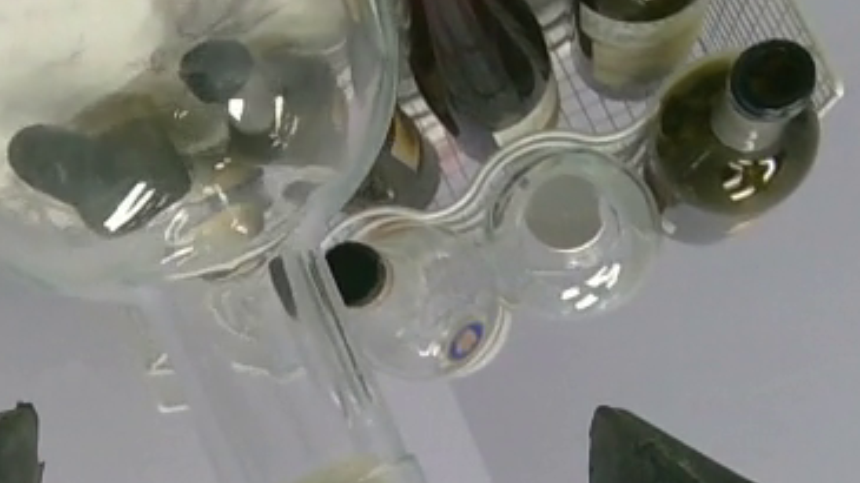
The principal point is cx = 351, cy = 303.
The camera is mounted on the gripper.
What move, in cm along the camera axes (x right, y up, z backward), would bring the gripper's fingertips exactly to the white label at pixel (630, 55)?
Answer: 15.2, 15.0, -33.5
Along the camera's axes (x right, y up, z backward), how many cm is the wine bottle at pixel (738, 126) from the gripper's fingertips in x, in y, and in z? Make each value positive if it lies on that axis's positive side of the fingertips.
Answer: 15.8, 8.9, -21.2
